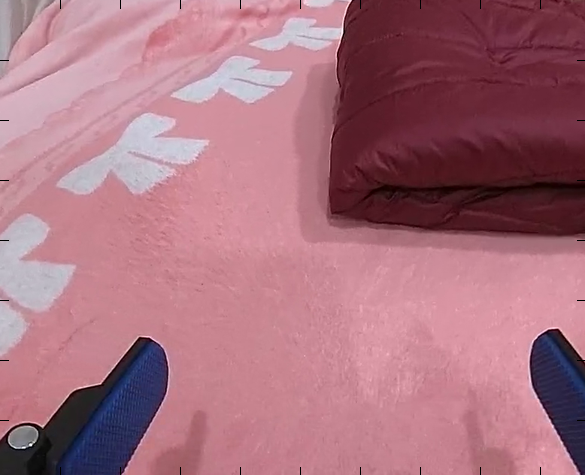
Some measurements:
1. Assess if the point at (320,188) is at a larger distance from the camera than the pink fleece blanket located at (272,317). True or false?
true
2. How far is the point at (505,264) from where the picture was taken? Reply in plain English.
Relative to the camera, the point at (505,264) sits at a depth of 21.5 centimetres.
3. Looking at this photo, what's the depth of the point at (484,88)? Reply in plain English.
The distance from the camera to the point at (484,88) comes out to 21.4 centimetres.
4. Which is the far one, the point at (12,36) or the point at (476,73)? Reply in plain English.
Given the point at (12,36) and the point at (476,73), the farther one from the lens is the point at (12,36).
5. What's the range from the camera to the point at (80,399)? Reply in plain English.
In this image, the depth of the point at (80,399) is roughly 8.6 centimetres.
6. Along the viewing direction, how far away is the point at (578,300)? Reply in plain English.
The point at (578,300) lies at roughly 18.9 centimetres from the camera.
